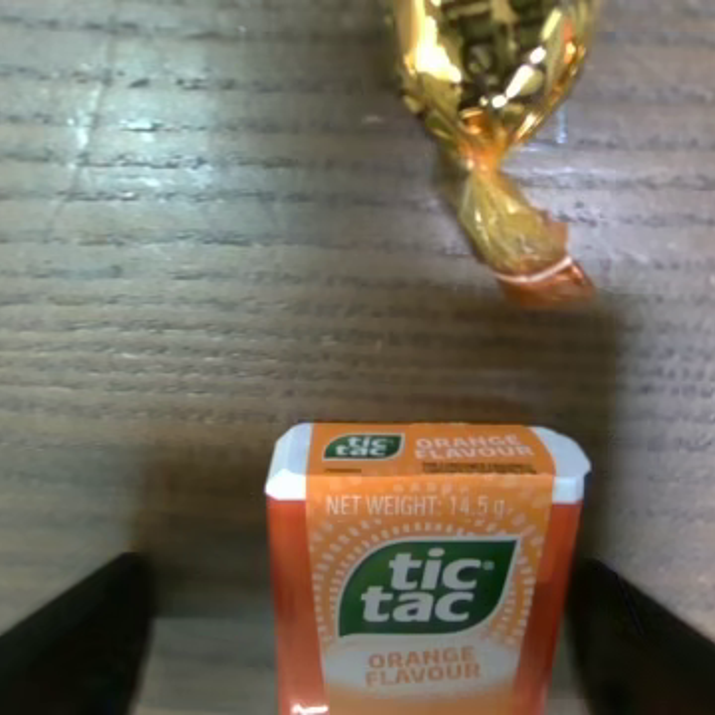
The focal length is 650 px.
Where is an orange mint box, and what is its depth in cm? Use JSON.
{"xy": [426, 513], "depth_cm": 7.3}
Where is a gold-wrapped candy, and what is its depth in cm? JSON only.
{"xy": [491, 58], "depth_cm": 6.7}
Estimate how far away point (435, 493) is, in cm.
7.2
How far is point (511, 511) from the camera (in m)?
0.073
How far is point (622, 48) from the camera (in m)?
0.073
